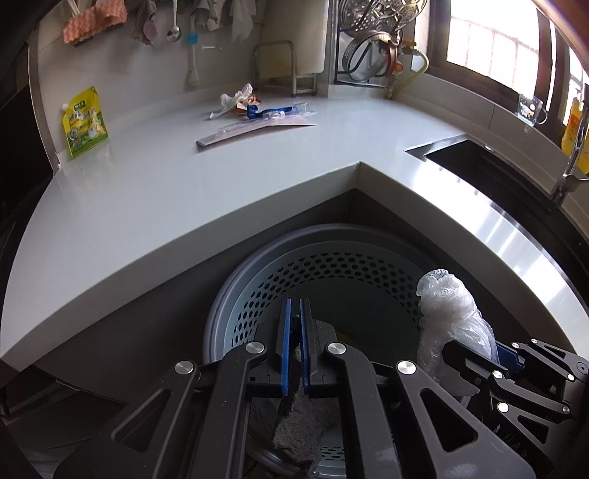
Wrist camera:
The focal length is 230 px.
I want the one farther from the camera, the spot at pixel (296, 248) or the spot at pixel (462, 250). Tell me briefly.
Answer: The more distant is the spot at pixel (296, 248).
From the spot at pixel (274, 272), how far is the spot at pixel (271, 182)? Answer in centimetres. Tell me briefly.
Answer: About 10.3 centimeters apart.
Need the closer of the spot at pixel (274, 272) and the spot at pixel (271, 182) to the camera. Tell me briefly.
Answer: Looks like the spot at pixel (271, 182).
